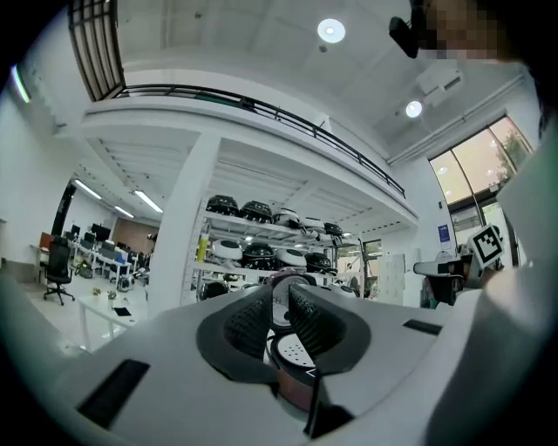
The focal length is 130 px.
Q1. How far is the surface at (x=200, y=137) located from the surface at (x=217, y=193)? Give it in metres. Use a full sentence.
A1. Between the surface at (x=200, y=137) and the surface at (x=217, y=193), the distance is 1.88 m.

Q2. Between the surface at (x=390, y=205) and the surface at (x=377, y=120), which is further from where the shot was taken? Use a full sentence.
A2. Of the surface at (x=377, y=120) and the surface at (x=390, y=205), the one with the larger depth is the surface at (x=377, y=120).

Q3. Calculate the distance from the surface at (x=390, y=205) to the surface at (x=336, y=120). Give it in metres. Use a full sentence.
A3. The vector from the surface at (x=390, y=205) to the surface at (x=336, y=120) has a length of 2.71 m.

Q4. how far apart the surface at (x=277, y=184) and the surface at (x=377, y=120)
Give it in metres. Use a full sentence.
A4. The real-world distance between the surface at (x=277, y=184) and the surface at (x=377, y=120) is approximately 4.01 m.

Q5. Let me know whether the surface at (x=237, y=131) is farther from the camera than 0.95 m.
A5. yes

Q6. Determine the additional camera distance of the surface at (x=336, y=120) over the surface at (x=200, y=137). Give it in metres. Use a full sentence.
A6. Compared with the surface at (x=200, y=137), the surface at (x=336, y=120) is farther from the lens by 1.92 m.

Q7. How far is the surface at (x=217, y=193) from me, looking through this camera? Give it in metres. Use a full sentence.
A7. As far as I can tell, the surface at (x=217, y=193) is 2.82 m from the camera.

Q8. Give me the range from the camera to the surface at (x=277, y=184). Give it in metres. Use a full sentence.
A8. From the viewpoint of this photo, the surface at (x=277, y=184) is 2.39 m away.

